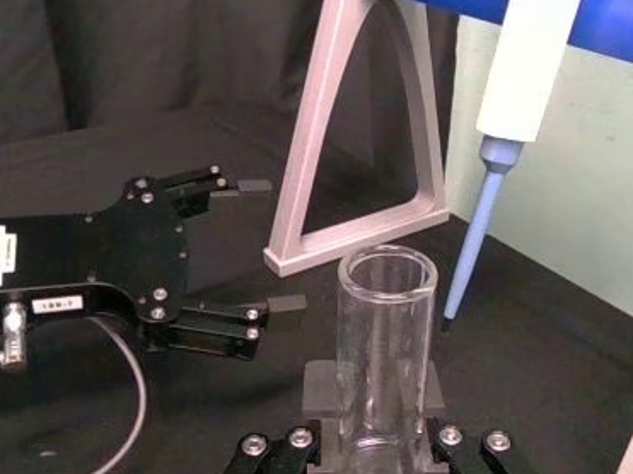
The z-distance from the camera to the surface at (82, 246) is 30.9cm.
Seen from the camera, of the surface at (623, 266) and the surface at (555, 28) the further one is the surface at (623, 266).
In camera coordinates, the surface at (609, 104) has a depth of 75.9cm.
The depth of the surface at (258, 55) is 77.8cm.
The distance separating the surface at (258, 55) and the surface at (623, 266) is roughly 51.4cm.
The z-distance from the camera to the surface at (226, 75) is 78.2cm.
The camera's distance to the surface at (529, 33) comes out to 28.0cm.
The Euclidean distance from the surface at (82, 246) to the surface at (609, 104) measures 65.1cm.
